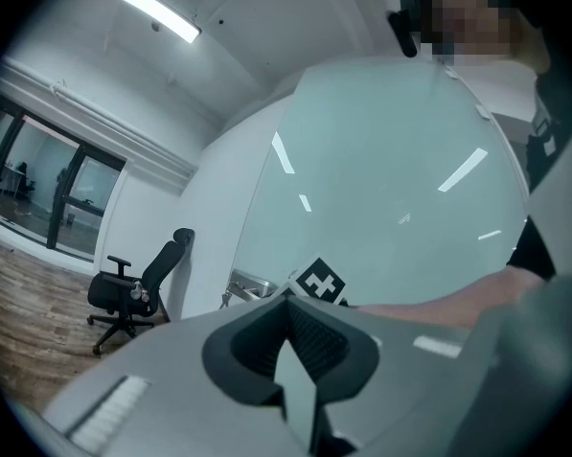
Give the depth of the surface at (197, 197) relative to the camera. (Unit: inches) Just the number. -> 55.8
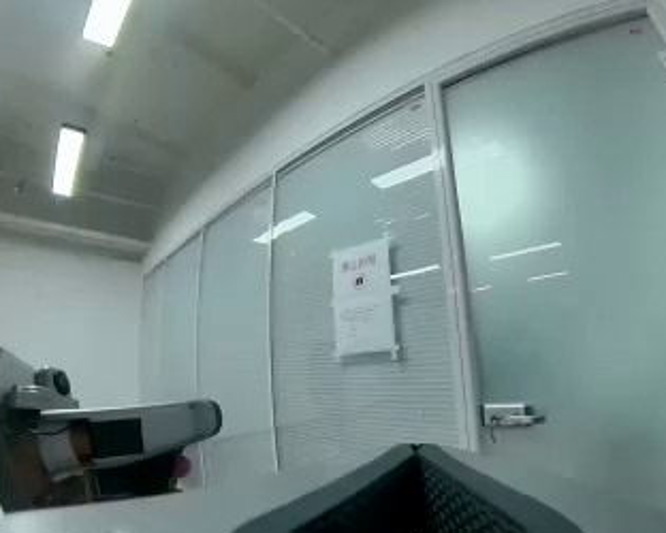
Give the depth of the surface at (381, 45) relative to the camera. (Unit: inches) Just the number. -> 57.9
